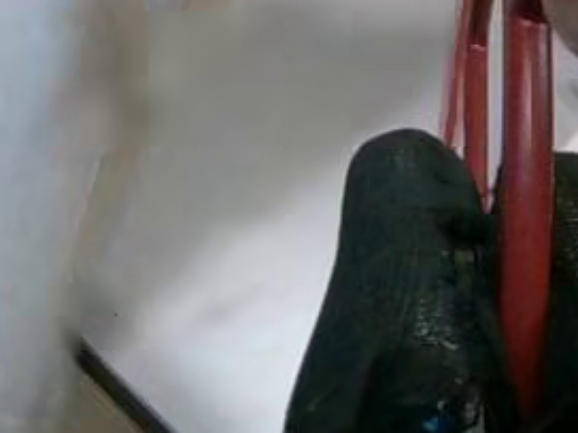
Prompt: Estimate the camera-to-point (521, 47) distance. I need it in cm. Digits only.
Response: 7.5

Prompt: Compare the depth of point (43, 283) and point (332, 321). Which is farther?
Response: point (43, 283)

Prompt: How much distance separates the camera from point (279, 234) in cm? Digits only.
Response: 34.4

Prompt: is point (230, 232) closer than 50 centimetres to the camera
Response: yep

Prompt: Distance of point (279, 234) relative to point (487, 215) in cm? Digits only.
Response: 26.8

